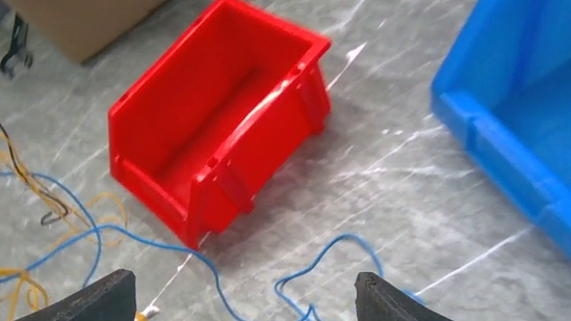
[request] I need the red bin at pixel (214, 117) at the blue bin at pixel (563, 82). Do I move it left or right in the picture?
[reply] right
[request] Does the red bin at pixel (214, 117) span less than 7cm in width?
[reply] no
